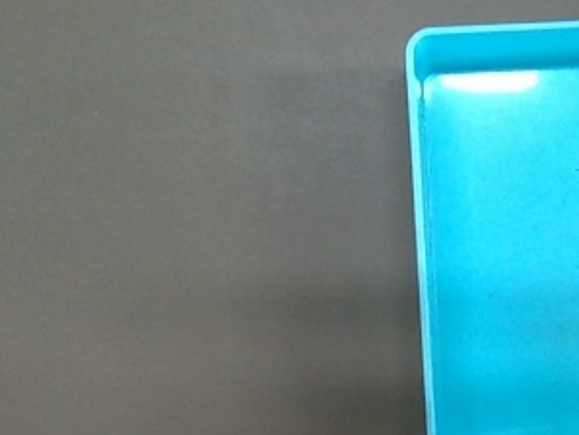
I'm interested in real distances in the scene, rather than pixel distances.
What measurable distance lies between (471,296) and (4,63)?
1.210 feet

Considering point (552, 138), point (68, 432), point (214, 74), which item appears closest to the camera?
point (552, 138)

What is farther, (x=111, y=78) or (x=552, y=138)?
(x=111, y=78)

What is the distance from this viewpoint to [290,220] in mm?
548

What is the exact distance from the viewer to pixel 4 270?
585 mm

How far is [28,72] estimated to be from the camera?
57.2cm

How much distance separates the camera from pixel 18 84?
573mm

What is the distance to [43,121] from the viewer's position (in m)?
0.572

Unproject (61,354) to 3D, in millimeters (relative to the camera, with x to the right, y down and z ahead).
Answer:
(-166, 103, 583)

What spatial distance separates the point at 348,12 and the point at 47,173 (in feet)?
0.799

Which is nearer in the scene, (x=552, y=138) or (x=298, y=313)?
(x=552, y=138)

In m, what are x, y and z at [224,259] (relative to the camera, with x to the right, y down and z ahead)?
(-0.045, 0.031, 0.558)

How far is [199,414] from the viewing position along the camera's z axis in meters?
0.569

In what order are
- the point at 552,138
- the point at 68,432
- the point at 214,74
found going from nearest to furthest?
the point at 552,138
the point at 214,74
the point at 68,432

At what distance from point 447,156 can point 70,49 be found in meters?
0.275

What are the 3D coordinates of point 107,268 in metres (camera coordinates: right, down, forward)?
(-0.129, 0.039, 0.572)

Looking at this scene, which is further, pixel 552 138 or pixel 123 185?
pixel 123 185

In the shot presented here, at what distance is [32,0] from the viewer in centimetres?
56.8

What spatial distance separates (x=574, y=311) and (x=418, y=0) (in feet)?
0.807

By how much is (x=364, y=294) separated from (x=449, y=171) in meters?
0.107

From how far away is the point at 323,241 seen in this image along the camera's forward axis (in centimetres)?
54.5

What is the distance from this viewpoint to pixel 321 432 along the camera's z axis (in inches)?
21.83

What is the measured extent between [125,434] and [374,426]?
187mm
